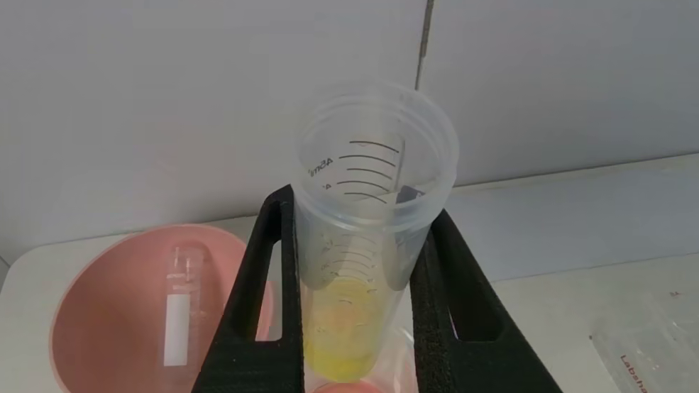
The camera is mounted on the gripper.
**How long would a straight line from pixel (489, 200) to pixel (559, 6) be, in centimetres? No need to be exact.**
18 centimetres.

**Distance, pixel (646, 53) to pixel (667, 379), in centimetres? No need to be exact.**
26 centimetres.

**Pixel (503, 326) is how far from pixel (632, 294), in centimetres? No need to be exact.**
39 centimetres.

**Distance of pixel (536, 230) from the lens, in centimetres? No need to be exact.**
44 centimetres.

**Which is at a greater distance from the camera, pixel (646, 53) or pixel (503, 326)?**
Pixel (646, 53).

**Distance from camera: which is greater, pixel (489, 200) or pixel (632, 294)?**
Pixel (489, 200).

